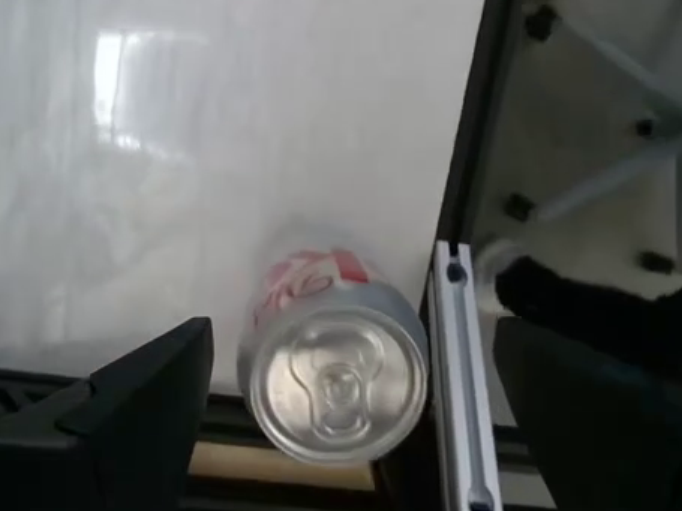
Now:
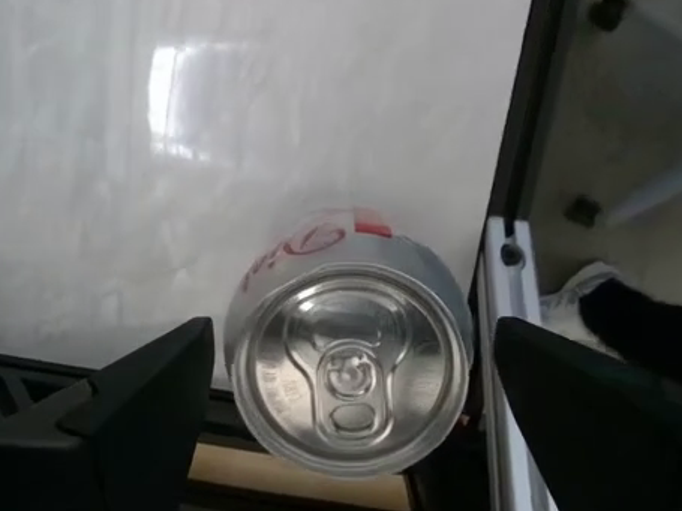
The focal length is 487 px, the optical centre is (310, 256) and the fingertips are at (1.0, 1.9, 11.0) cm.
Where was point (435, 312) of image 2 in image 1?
[401, 340]
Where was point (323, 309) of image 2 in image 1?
[318, 338]
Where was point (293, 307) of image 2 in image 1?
[295, 338]
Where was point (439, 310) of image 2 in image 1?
[405, 339]
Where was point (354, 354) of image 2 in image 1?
[343, 372]
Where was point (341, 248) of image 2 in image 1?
[331, 293]
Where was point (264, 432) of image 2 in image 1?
[271, 432]
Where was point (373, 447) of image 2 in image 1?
[355, 441]
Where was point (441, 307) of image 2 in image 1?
[406, 337]
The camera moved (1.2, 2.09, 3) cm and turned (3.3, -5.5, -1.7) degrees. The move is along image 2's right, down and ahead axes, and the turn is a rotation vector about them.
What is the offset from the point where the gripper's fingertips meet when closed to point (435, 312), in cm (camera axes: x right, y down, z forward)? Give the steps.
In image 1: (401, 340)
Lens distortion: small
With the camera's turn undone = (401, 340) rotated by (-3.3, 5.5, 1.7) degrees = (449, 375)
Parallax in y = 375 - 312 = 63 px
Pixels from centre = 375 - 256 = 119 px
Depth = (focal length × move down - pixels from centre × move ahead) / parallax = (487 × 2.09 - 119 × 3) / 63 = (1017.83 - 357) / 63 = 660.83 / 63 = 10.5 cm
Right of the camera = (x - centre x) × depth / focal length = (435 - 310) × 10.5 / 487 = 2.7 cm
Down from the camera = (y - centre y) × depth / focal length = (312 - 256) × 10.5 / 487 = 1.2 cm
Offset = (right, down, depth) - fingertips = (2.7, 1.2, 10.5) - (1.0, 1.9, 11.0) = (1.7, -0.7, -0.5) cm
Between the fingers? yes
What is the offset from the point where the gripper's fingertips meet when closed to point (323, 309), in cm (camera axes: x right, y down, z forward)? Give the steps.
In image 1: (318, 338)
Lens distortion: small
With the camera's turn undone = (318, 338) rotated by (-3.3, 5.5, 1.7) degrees = (362, 369)
Parallax in y = 369 - 309 = 60 px
Pixels from centre = 369 - 256 = 113 px
Depth = (focal length × move down - pixels from centre × move ahead) / parallax = (487 × 2.09 - 113 × 3) / 60 = (1017.83 - 339) / 60 = 678.83 / 60 = 11.3 cm
Right of the camera = (x - centre x) × depth / focal length = (323 - 310) × 11.3 / 487 = 0.3 cm
Down from the camera = (y - centre y) × depth / focal length = (309 - 256) × 11.3 / 487 = 1.2 cm
Offset = (right, down, depth) - fingertips = (0.3, 1.2, 11.3) - (1.0, 1.9, 11.0) = (-0.7, -0.7, 0.3) cm
Between the fingers? maybe
